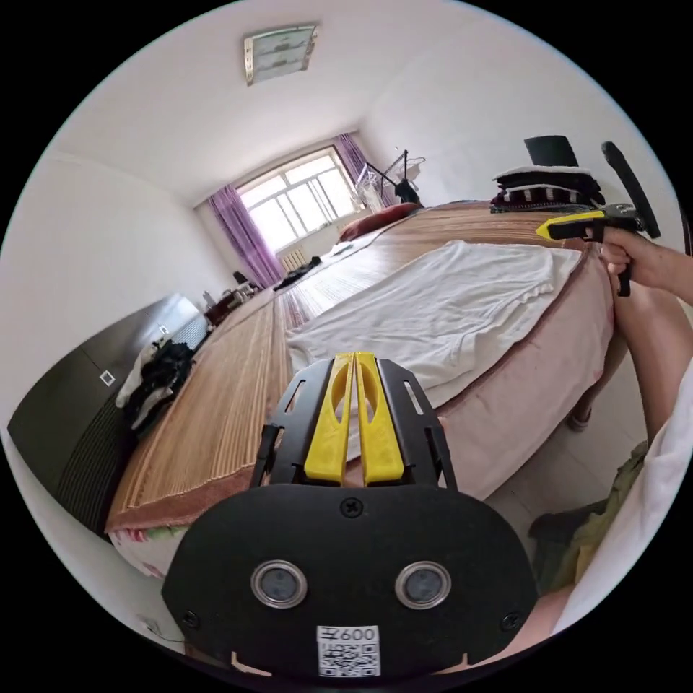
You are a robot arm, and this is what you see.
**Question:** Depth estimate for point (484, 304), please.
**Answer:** about 33 centimetres

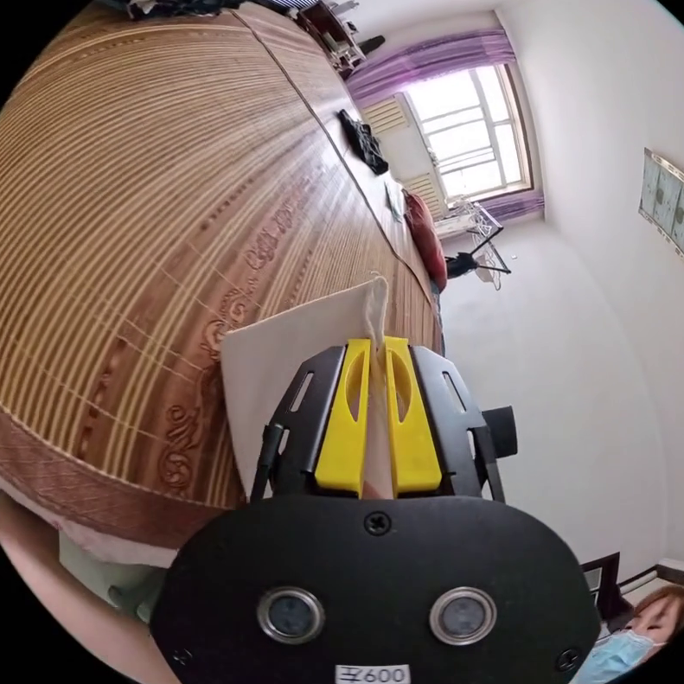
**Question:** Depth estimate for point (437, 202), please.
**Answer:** about 387 centimetres

